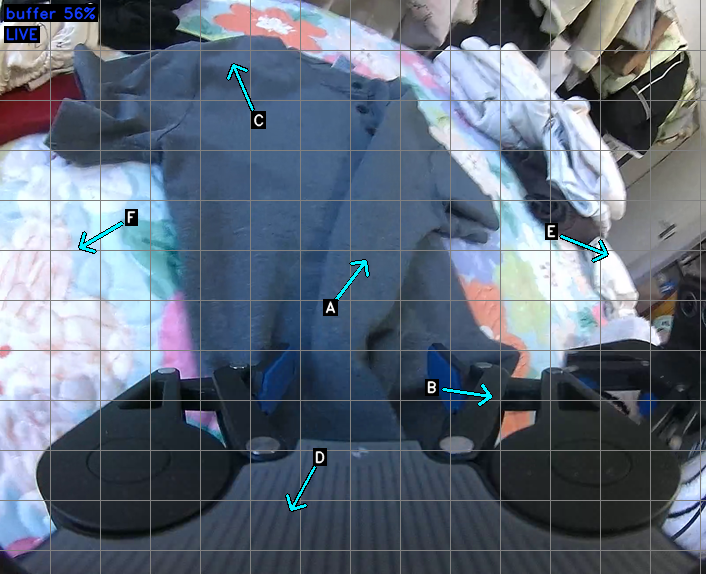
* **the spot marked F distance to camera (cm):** 13.3
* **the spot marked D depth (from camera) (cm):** 4.5
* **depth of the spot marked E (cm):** 53.8
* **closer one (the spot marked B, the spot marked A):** spot marked B
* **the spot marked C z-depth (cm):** 25.4
